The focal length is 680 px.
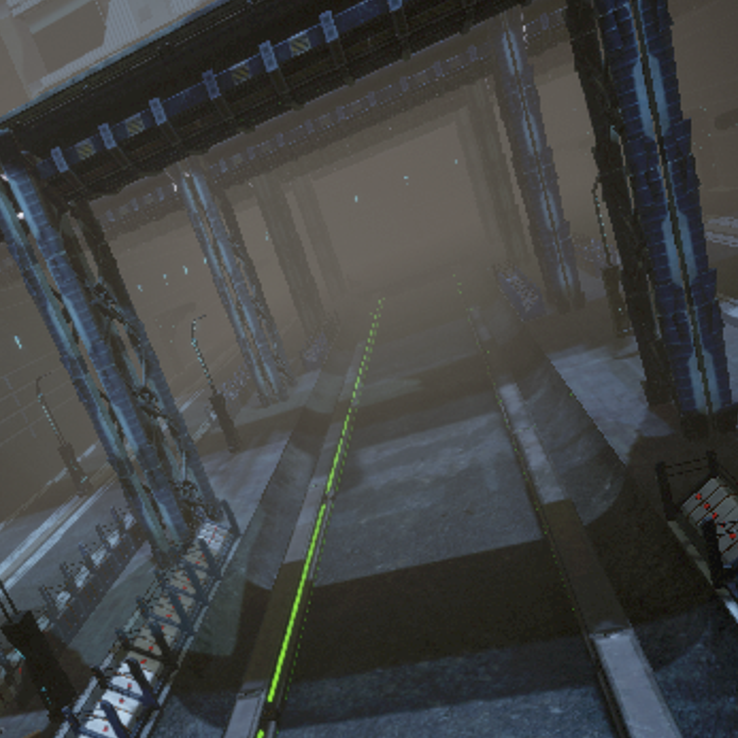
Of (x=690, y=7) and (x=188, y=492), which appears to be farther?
(x=690, y=7)

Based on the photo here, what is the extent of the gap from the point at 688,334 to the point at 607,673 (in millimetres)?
8056

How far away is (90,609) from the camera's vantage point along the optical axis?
1714 centimetres

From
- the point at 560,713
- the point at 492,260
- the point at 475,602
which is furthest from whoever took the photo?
the point at 492,260

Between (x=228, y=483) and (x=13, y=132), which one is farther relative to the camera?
(x=228, y=483)

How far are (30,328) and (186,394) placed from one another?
35.6 ft

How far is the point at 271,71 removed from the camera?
49.4ft

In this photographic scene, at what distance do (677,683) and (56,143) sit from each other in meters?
16.6

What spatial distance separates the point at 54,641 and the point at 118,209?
2130 cm

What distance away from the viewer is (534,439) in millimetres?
20526

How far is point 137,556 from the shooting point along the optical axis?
20.1 metres

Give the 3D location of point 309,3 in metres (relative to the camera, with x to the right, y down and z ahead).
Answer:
(-1.37, -7.19, 14.68)

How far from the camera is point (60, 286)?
54.1 ft

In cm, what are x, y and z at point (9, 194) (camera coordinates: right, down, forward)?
(-961, -459, 1745)

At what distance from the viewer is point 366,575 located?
56.5 ft

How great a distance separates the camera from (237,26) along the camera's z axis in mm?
14737

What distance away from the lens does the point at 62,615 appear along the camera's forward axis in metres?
16.0

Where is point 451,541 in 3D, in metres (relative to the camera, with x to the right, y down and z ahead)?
(2.01, 4.53, 17.69)

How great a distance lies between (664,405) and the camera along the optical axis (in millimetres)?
19215

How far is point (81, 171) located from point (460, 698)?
14.2 meters

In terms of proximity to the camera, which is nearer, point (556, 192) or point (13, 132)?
point (13, 132)

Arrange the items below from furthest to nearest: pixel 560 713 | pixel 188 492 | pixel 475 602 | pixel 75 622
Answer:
pixel 188 492 → pixel 75 622 → pixel 475 602 → pixel 560 713

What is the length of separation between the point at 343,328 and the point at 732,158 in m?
24.9
